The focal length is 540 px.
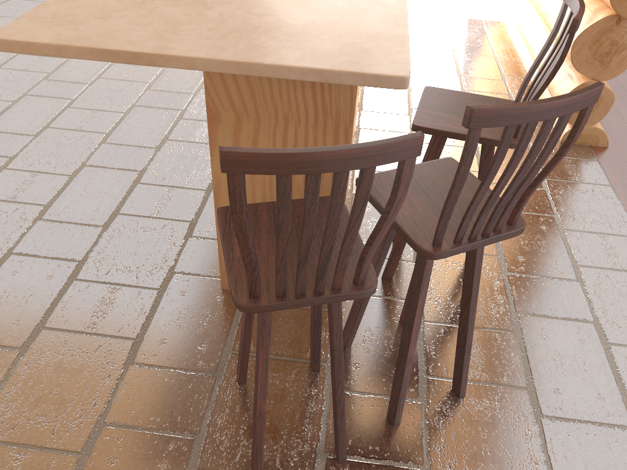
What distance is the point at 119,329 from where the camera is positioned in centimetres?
234

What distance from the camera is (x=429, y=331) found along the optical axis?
7.93ft

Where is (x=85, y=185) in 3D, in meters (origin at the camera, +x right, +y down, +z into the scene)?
(-1.32, -0.29, 3.14)

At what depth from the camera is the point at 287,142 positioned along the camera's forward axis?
2.02m

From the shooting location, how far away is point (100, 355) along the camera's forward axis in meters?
2.23

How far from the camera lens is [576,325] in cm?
249

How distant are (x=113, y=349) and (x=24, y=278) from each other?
0.66m

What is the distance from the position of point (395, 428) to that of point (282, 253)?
1.13m

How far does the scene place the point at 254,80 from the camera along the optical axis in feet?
6.17

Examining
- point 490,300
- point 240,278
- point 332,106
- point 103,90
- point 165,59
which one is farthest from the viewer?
point 103,90

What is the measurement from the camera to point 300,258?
1248 mm

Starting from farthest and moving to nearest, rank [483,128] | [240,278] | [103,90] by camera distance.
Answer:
1. [103,90]
2. [483,128]
3. [240,278]

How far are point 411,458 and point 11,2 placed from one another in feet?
19.3

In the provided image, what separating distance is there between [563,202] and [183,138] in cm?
243

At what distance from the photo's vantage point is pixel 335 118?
6.35 feet

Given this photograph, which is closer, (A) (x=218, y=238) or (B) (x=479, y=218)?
(B) (x=479, y=218)

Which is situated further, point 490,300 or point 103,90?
point 103,90

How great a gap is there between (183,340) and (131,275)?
1.63 ft

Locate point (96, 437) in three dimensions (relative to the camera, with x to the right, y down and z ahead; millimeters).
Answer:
(-781, 730, 1954)

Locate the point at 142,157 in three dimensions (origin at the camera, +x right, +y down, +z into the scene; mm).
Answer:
(-1073, -486, 3404)

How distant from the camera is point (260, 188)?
217 cm

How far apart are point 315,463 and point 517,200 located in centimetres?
114

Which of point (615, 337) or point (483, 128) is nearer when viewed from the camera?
point (483, 128)
